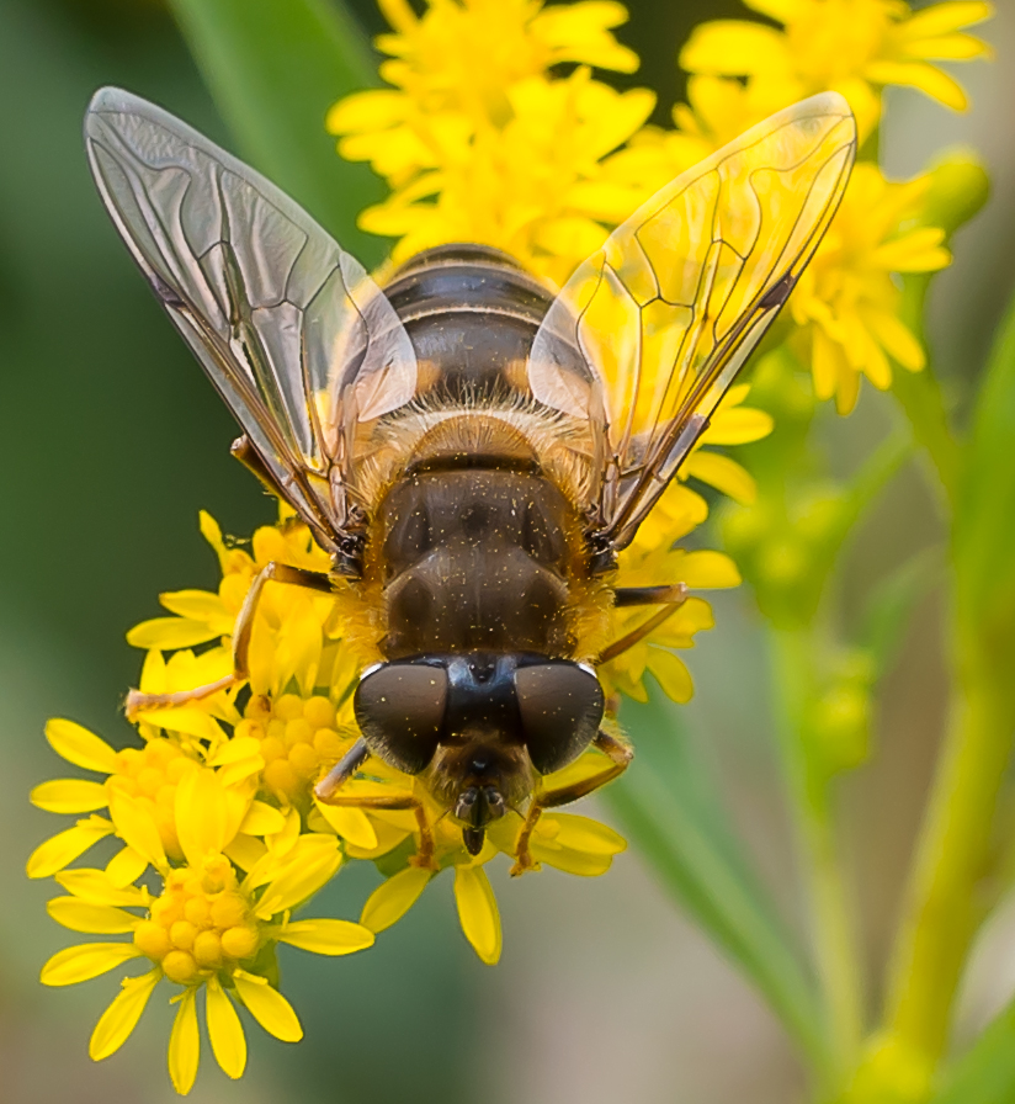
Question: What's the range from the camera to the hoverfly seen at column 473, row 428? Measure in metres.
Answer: Approximately 0.042 m

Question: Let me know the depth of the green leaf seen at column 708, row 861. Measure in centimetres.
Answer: Approximately 5.2 cm

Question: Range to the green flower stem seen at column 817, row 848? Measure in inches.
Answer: Approximately 2.0 in

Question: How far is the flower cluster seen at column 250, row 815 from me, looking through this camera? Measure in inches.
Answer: Approximately 1.6 in

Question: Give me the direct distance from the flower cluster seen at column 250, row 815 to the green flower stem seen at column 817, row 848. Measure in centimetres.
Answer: Approximately 1.6 cm

